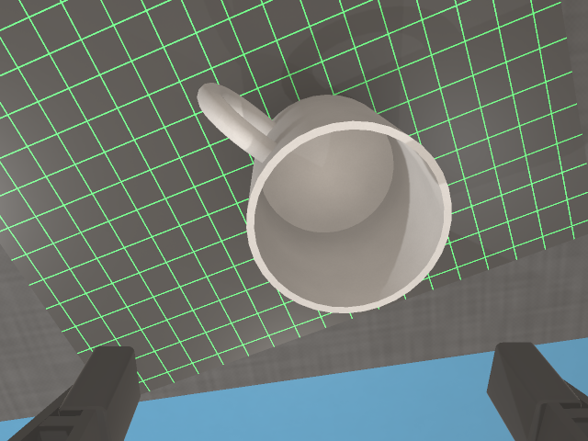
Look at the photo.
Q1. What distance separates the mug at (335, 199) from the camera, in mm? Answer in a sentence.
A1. Measured from the camera, the mug at (335, 199) is 263 mm away.

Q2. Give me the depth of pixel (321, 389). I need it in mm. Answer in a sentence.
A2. The depth at pixel (321, 389) is 1465 mm.

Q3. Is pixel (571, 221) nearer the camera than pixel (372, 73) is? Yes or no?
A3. No.

